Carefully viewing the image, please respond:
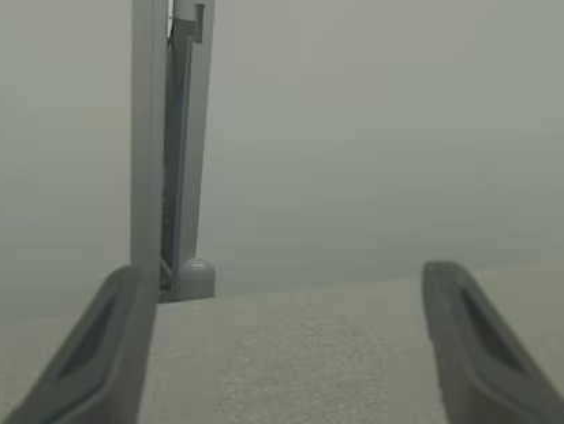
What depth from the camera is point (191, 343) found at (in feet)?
1.23

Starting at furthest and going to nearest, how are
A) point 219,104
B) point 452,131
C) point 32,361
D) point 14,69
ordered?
point 452,131 → point 219,104 → point 14,69 → point 32,361

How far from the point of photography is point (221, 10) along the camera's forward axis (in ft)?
2.07

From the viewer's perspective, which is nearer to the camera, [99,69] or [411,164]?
[99,69]

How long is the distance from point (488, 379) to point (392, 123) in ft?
2.21

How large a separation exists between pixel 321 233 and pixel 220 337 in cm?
39.7

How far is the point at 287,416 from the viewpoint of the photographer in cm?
31.7

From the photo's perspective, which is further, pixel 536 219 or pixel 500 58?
pixel 536 219

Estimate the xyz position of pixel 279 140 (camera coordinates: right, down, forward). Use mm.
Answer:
(-3, -76, 705)

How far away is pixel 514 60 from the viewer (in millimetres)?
745

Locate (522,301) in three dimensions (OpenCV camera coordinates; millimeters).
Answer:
(166, 62, 456)

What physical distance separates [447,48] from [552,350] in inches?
16.30

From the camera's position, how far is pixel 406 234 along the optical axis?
0.81 m

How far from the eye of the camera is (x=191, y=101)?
0.66m

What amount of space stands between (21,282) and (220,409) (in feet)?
1.38

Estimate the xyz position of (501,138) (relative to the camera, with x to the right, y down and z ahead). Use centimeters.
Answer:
(26.0, -8.7, 78.6)

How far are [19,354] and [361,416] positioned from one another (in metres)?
0.18

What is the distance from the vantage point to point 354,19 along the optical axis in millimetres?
672

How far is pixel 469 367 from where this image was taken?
0.269 ft

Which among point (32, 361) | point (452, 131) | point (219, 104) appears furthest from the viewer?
point (452, 131)

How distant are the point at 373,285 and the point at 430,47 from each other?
13.49 inches

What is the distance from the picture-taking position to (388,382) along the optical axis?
0.35 m

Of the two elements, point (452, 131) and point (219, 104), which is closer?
point (219, 104)
